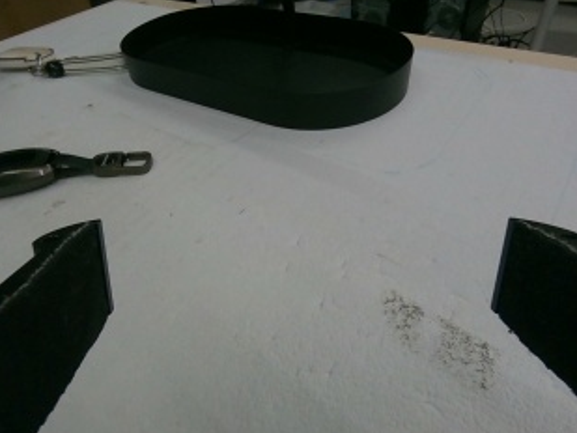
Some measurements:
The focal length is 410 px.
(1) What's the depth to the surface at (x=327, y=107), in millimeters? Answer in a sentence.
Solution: In this image, the depth of the surface at (x=327, y=107) is roughly 296 mm.
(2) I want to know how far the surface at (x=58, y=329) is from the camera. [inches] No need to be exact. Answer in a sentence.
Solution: From the viewpoint of this photo, the surface at (x=58, y=329) is 3 in away.
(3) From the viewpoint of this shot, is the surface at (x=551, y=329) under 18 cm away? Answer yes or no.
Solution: yes
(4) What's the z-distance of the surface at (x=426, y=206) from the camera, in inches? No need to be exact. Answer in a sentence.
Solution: The surface at (x=426, y=206) has a depth from the camera of 9 in.
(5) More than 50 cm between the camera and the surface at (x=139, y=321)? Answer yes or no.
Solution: no
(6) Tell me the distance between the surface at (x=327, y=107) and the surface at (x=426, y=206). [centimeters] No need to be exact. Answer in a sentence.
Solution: The straight-line distance between the surface at (x=327, y=107) and the surface at (x=426, y=206) is 11 cm.
